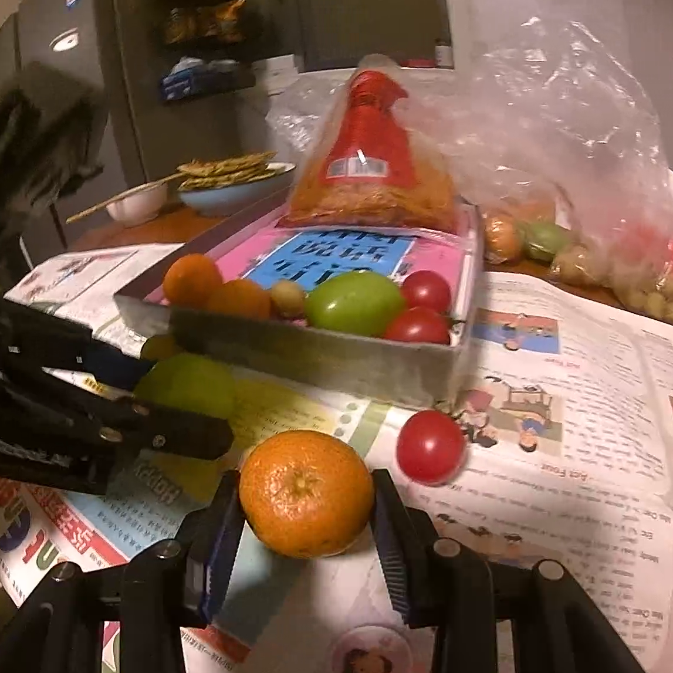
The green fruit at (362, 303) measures 5 cm across.
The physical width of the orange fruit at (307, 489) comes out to 4 cm.
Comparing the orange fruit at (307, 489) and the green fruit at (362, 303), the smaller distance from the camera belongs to the orange fruit.
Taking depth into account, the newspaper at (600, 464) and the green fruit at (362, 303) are 14 cm apart.
